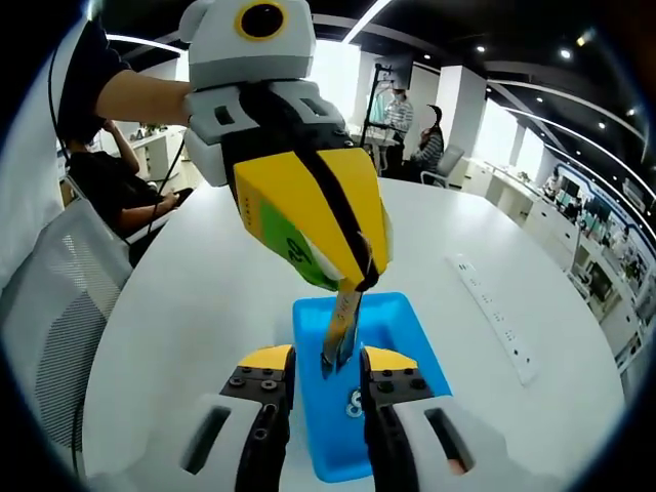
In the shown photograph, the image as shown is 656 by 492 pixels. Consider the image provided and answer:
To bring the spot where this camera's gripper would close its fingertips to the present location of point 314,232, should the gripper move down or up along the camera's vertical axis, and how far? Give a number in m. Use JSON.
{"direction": "up", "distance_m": 0.067}

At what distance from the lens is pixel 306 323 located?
214 mm

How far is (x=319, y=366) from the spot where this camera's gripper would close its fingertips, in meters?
0.09

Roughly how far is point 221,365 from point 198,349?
3.5 cm

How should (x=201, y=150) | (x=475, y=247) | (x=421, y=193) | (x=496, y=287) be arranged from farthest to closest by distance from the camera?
1. (x=421, y=193)
2. (x=475, y=247)
3. (x=496, y=287)
4. (x=201, y=150)

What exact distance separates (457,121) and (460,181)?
3.821ft

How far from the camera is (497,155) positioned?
350.4 centimetres

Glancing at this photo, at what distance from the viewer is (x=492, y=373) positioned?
0.622 feet

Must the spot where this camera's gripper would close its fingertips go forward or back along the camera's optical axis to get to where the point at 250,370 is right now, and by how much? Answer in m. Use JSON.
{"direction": "back", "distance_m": 0.048}

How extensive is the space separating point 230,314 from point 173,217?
30.6 cm

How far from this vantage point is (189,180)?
8.004 feet

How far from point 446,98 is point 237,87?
4.55 meters

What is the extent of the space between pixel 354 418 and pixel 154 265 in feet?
1.16

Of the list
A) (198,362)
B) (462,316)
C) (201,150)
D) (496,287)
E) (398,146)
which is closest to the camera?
(201,150)

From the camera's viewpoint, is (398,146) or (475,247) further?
(398,146)

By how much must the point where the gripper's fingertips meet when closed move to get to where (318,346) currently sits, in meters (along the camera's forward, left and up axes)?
(0.092, 0.016, -0.041)

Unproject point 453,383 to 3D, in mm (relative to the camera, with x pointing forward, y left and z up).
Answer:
(185, -144, -153)

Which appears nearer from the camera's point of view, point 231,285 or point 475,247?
point 231,285

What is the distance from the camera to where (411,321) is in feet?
0.67

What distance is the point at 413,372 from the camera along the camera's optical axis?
0.256ft

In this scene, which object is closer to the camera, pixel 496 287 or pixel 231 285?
pixel 231 285

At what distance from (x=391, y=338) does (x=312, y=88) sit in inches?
9.84

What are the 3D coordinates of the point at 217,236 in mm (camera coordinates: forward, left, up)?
(352, 199, 27)

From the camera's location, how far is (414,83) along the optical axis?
3.08 meters

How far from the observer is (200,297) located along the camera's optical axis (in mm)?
244

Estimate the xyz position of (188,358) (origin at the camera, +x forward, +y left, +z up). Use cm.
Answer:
(17.6, 15.2, -11.5)

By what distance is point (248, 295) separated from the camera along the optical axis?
0.26 m
